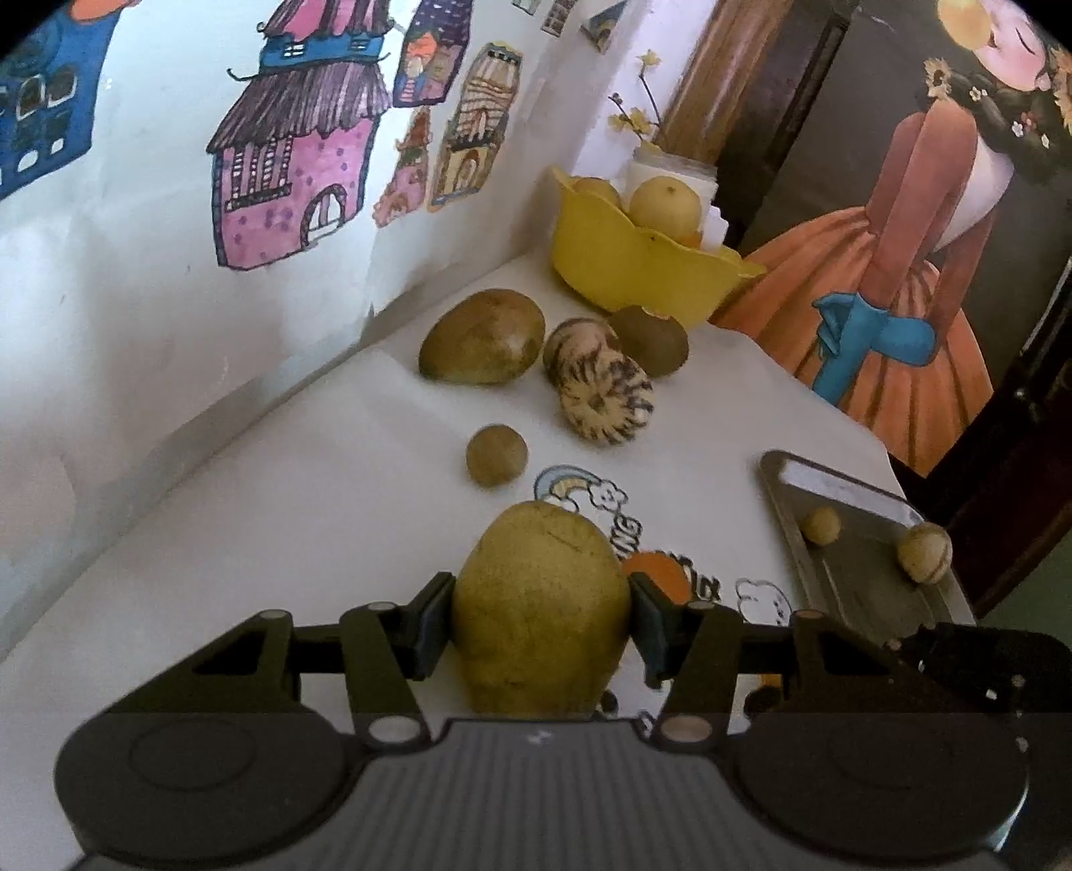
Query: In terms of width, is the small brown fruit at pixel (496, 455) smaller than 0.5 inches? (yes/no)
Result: no
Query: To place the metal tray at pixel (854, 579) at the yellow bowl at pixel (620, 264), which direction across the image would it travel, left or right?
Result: left
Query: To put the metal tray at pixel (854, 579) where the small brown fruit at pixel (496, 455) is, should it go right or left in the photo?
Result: left
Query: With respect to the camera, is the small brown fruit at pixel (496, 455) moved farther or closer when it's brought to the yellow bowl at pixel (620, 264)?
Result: farther
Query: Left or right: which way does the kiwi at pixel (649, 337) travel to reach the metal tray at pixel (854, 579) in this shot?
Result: right
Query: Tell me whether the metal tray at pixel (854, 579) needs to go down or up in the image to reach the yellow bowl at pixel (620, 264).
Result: up
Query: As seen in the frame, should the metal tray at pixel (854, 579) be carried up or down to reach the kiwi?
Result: up
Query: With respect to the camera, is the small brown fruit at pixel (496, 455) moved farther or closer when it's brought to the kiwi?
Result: farther
